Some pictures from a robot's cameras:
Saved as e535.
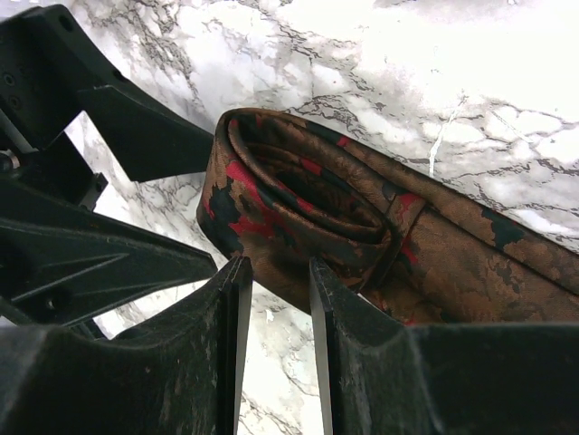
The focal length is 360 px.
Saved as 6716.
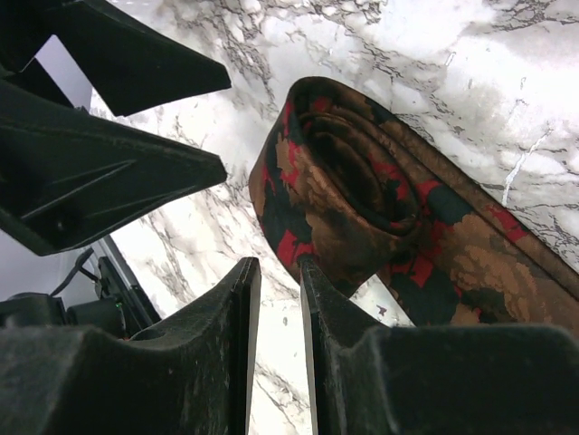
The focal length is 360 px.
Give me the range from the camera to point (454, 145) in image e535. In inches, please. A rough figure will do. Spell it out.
Six inches.

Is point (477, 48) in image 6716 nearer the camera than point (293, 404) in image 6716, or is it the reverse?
Point (477, 48) in image 6716.

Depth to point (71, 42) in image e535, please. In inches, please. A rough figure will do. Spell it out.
Seven inches.

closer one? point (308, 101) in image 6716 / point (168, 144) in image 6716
Point (168, 144) in image 6716.

